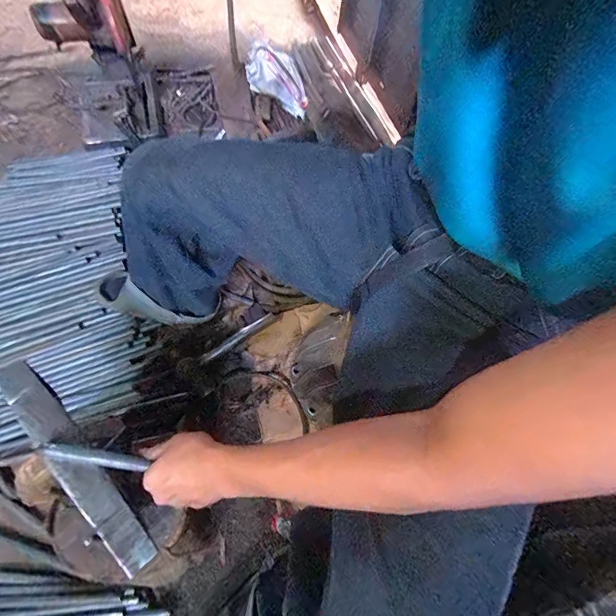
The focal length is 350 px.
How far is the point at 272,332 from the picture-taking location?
851 millimetres

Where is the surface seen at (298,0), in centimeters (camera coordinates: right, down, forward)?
(-5.8, -185.0, 208.9)

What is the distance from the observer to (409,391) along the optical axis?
376 mm

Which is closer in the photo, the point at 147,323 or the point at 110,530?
the point at 110,530

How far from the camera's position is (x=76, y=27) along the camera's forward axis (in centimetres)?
106.5

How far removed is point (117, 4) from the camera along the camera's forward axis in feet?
3.505

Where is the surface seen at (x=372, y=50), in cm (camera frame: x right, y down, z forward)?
(25.4, -102.0, 137.6)

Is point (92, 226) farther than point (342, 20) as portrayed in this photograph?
No

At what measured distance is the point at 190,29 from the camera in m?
1.736

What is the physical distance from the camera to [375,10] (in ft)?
4.431

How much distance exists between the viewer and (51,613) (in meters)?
0.578

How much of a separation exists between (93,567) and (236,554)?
0.265 m

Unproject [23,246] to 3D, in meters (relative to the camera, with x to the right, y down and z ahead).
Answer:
(-0.684, -0.148, 0.835)

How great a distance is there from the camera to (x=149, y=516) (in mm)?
521

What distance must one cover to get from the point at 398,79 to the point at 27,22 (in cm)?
180.9

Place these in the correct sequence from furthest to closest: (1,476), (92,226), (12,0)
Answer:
(12,0), (92,226), (1,476)

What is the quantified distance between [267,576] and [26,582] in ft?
1.460

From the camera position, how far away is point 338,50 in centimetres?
181.9

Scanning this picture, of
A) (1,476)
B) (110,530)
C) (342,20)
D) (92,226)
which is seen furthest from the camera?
(342,20)

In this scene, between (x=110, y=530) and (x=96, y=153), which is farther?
(x=96, y=153)

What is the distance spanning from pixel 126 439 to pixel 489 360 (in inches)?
27.44

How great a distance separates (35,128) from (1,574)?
4.502 feet

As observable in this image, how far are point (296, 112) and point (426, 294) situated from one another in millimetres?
1276
